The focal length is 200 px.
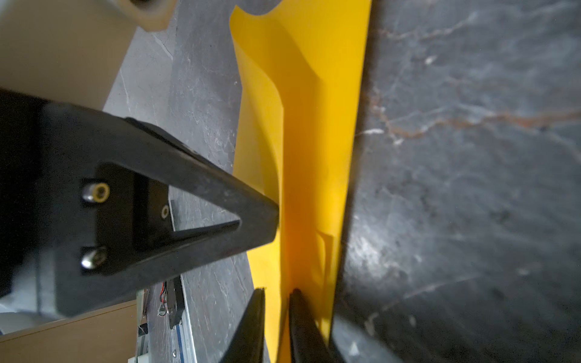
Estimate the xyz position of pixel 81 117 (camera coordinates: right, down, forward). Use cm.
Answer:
(-5.8, -1.8, 6.0)

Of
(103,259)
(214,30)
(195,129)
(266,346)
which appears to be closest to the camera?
(103,259)

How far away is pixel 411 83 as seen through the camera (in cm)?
5.9

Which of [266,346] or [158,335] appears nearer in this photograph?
[266,346]

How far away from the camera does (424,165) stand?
5.6cm

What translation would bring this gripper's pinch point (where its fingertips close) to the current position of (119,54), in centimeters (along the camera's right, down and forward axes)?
(-7.3, -10.7, 0.1)

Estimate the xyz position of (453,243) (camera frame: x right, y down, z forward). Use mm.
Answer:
(44, 15, 51)

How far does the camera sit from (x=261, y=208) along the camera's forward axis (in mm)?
78

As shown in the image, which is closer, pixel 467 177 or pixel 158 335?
pixel 467 177

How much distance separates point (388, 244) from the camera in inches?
2.51

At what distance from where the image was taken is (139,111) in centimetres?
48.5

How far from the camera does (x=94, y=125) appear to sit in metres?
0.061

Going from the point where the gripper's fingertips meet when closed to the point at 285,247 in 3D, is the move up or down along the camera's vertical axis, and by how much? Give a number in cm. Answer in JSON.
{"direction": "up", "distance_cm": 2.3}

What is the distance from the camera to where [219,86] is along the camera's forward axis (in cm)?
18.3

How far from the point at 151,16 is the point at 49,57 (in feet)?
0.129

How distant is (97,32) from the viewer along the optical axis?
0.082 m

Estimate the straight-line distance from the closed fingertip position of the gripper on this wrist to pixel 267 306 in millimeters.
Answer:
19

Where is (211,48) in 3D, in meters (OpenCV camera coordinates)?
(-0.065, -0.124, 0.202)

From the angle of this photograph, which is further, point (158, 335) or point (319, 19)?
point (158, 335)

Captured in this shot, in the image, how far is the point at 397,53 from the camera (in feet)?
0.204

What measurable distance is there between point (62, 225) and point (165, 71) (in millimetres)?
498

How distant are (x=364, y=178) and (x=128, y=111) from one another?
57.6 cm

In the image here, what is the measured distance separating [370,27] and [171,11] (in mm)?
86

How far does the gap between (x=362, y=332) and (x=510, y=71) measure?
0.258 feet

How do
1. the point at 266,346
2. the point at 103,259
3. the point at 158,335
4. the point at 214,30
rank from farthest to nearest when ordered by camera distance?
1. the point at 158,335
2. the point at 214,30
3. the point at 266,346
4. the point at 103,259

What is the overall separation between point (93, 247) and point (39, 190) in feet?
0.072

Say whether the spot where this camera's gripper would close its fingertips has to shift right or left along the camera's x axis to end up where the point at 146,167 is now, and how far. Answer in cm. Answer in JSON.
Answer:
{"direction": "left", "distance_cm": 4.2}
